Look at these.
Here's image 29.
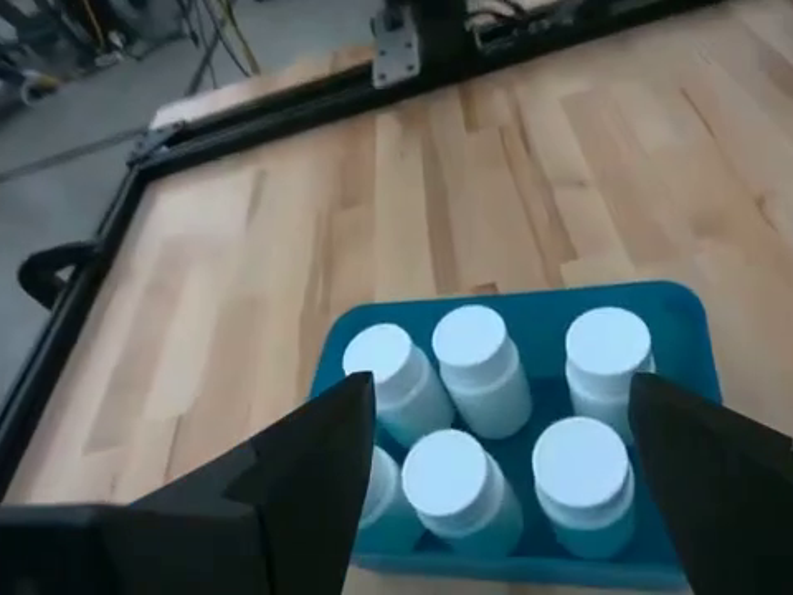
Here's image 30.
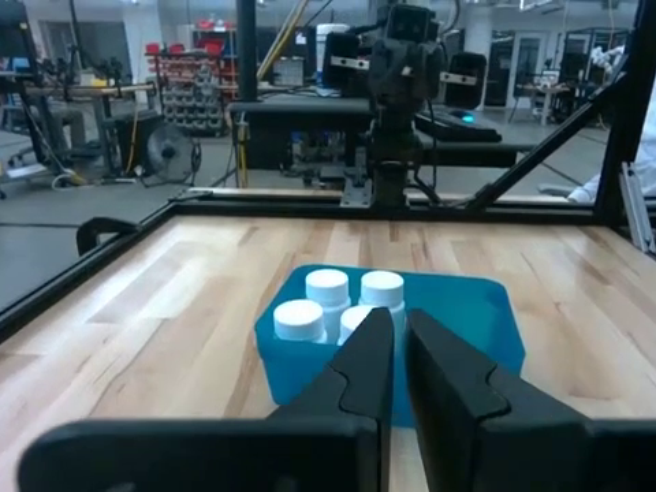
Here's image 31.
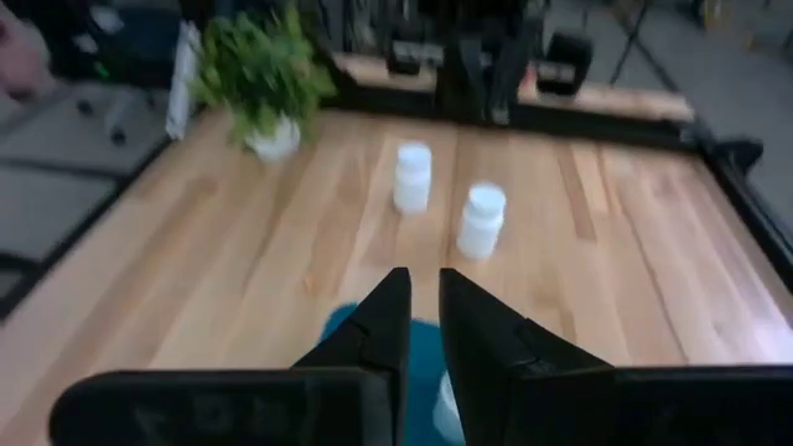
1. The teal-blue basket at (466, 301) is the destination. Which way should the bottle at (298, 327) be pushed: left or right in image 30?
right
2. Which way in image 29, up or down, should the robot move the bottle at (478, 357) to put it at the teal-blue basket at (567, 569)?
down
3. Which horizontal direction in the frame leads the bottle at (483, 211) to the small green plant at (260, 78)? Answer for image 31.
left
